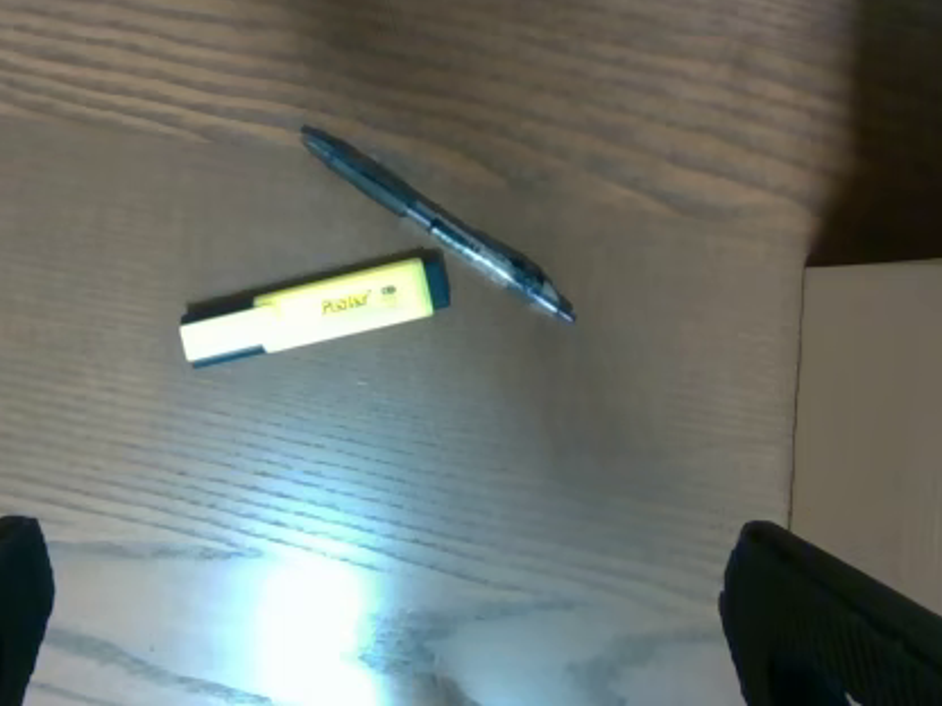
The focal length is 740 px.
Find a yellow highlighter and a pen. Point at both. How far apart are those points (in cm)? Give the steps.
Yellow highlighter: pixel (388, 295), depth ≈ 31.7 cm
Pen: pixel (508, 268), depth ≈ 32.3 cm
Gap in the image plane ≈ 5.4 cm
Depth gap = 32.3 - 31.7 = 0.6 cm
Total distance = √(gap in the image plane² + depth gap²) = √(5.4² + 0.6²) = 5.4 cm
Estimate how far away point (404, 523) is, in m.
0.334
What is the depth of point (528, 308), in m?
0.331
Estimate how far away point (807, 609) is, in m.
0.078
